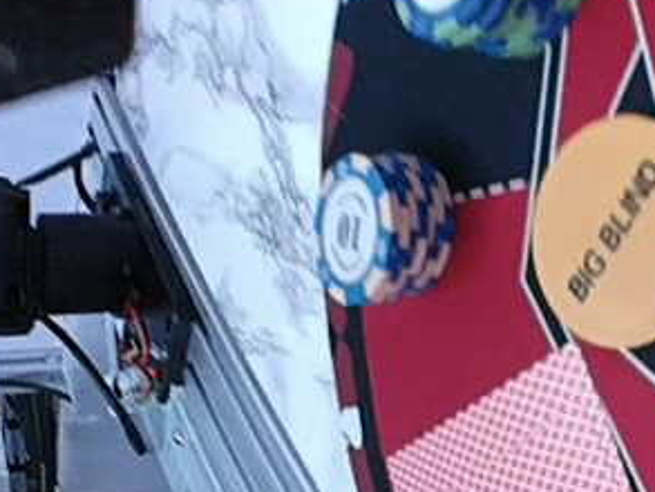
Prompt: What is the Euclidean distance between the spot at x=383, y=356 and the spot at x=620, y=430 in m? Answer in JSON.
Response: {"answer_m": 0.093}

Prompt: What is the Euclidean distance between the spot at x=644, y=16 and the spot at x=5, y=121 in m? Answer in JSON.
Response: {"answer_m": 0.593}

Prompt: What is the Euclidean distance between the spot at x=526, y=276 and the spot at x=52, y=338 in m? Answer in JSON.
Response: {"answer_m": 0.632}

